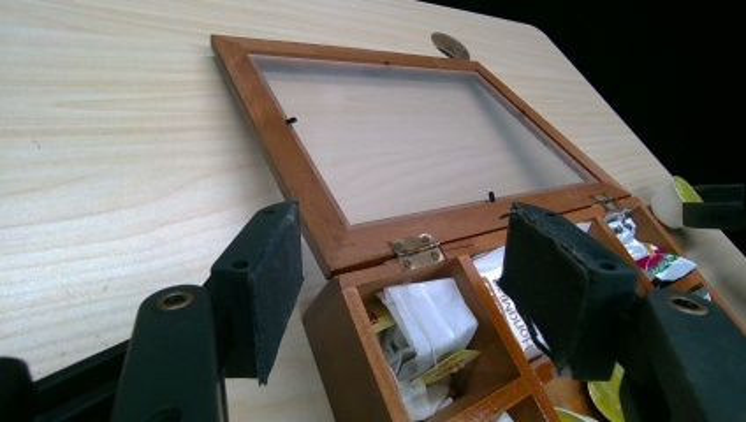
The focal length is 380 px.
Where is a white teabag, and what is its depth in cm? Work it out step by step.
Location: (431, 312)
Endpoints: (421, 283), (439, 360)
Span in the image = sqrt((439 - 421)**2 + (360 - 283)**2) = 79 px
True span ~ 3.4 cm
Depth = focal length * true span / span in the image = 380 * 3.4 / 79 = 16.4 cm
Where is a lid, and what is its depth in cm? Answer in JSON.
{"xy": [407, 145], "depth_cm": 29.0}
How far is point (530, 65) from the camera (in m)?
0.492
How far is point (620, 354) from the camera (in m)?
0.071
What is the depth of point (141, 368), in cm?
5.3
